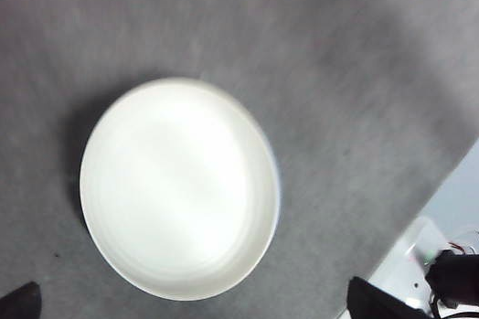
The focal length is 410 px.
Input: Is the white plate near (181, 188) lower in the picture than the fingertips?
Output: No.
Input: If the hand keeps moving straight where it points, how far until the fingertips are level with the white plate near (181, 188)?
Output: 10.9 inches.
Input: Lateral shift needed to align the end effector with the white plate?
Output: 0.6 inches to the left.
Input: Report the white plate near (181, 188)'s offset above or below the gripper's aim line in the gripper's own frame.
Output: 2.7 inches down.
